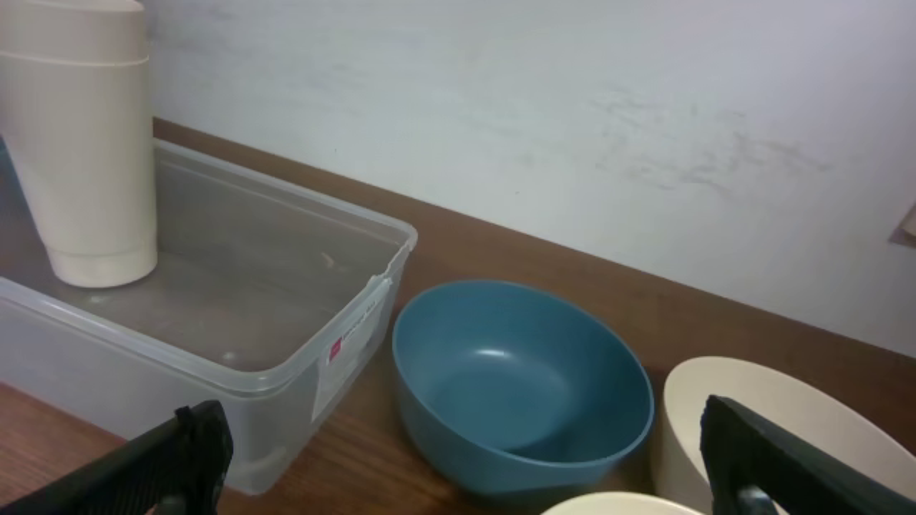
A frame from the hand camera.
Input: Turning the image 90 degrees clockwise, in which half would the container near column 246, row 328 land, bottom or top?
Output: Top.
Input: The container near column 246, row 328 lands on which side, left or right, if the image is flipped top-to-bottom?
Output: Left.
